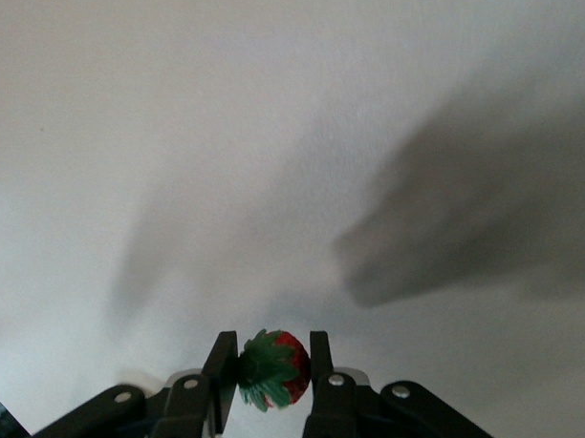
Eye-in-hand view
- Which has more distance from the camera: the spot at <248, 251> or the spot at <206, 116>?
- The spot at <248, 251>.
- What depth does the camera see the spot at <439, 240> at? Give it in centimeters. Roughly is fine. Say it as you would aloud.
- Fifteen centimetres.
- Compare the spot at <155, 22> with the spot at <567, 126>: which one is closer to the camera?
- The spot at <567, 126>.
- What distance separates the spot at <367, 228> from the camera? Give it in centimeters. Roughly is fine. Say it as you would aloud.
- Seventeen centimetres.
- Would the spot at <351, 258> be more than 10 centimetres from the camera in this shot? True or false?
- True.
- distance from the spot at <351, 258> to the spot at <567, 126>? Give it in centimeters. Roughly is fine. Say it as you would aloud.
- Ten centimetres.
